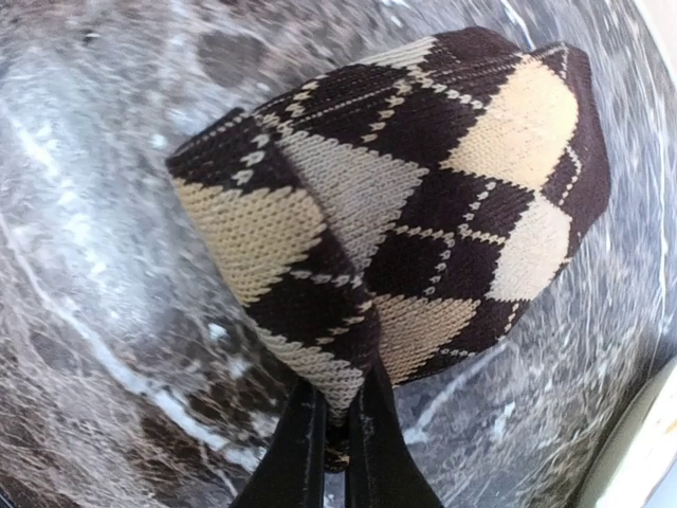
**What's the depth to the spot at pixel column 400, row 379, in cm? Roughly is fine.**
9 cm

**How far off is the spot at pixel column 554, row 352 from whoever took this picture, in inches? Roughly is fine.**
5 in

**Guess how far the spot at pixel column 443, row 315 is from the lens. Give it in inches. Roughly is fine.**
3 in

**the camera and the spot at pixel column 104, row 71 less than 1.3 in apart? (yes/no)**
No

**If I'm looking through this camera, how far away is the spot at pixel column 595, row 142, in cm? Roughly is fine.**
9 cm

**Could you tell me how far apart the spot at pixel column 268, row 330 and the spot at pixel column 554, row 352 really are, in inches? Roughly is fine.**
5 in

